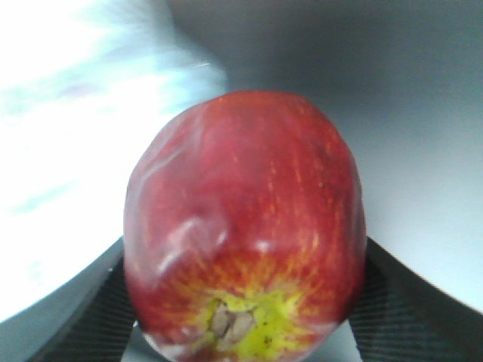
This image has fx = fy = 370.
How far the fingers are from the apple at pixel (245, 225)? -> It measures 4.2 cm.
